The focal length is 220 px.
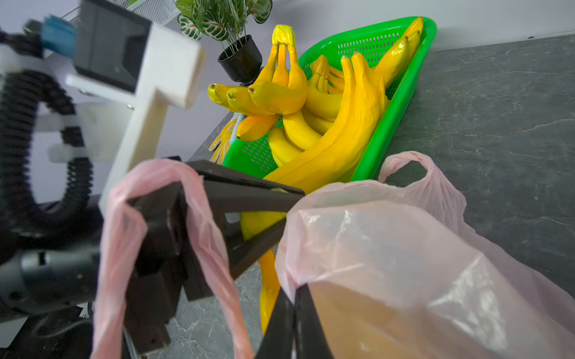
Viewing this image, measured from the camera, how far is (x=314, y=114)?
0.373 m

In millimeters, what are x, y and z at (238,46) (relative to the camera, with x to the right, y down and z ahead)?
(-111, -281, 490)

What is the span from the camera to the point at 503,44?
1.151ft

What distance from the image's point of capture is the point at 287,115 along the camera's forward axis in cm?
35.8

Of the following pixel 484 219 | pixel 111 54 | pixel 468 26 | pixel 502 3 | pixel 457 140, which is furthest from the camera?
pixel 468 26

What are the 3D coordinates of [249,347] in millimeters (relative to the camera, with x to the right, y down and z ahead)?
(-10, 44, 64)

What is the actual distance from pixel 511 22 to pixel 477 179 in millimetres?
289

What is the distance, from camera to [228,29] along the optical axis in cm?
45.8

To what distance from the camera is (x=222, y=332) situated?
327mm

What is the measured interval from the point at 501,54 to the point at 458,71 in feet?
0.195

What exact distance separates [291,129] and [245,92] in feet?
0.347

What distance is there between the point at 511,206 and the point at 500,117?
0.129m

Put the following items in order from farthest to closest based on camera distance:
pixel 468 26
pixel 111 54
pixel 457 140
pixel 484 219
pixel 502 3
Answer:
pixel 468 26, pixel 502 3, pixel 457 140, pixel 484 219, pixel 111 54

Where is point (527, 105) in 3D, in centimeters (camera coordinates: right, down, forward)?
(31.7, -9.1, 28.1)

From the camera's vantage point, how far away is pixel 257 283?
0.342 m

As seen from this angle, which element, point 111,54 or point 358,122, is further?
point 358,122

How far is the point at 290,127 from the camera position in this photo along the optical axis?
0.349 metres

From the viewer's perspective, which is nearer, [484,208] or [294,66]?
[484,208]

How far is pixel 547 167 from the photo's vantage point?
0.237 metres

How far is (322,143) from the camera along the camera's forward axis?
297 millimetres

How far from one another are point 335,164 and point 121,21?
0.217 metres

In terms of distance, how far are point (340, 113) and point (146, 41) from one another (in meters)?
0.245

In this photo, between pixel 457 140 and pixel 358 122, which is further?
pixel 457 140
